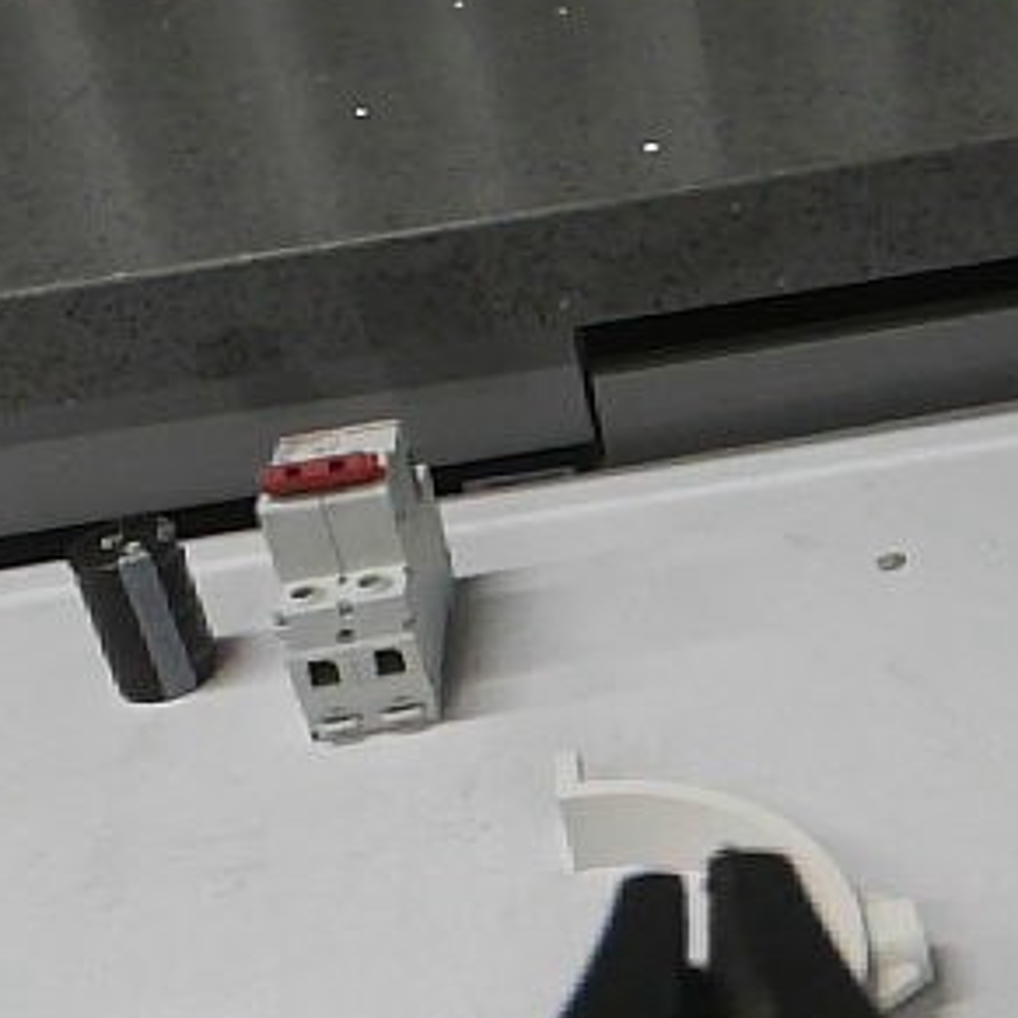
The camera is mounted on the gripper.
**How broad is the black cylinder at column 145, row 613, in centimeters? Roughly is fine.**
3 centimeters.

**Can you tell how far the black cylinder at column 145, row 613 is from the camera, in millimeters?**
482 millimeters.

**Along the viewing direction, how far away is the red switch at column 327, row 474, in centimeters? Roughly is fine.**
45 centimeters.

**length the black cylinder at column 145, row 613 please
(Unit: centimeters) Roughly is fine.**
5 centimeters.

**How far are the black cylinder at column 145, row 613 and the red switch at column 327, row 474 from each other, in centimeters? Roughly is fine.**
8 centimeters.

